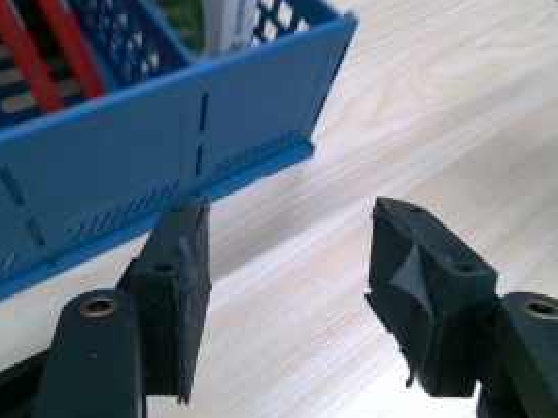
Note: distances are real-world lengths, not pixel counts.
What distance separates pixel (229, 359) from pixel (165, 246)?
Somewhere around 14.3 centimetres.
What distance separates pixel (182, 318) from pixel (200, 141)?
Somewhere around 14.5 centimetres.
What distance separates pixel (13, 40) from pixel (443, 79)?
Somewhere around 29.7 centimetres.
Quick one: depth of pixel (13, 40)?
The camera is 19.6 centimetres from pixel (13, 40).
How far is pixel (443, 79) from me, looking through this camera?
I'd say 35.6 centimetres.
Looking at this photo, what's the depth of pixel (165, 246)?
About 8.4 centimetres from the camera.
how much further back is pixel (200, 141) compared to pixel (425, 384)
Approximately 12.7 centimetres.
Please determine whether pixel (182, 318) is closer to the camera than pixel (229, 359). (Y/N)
Y
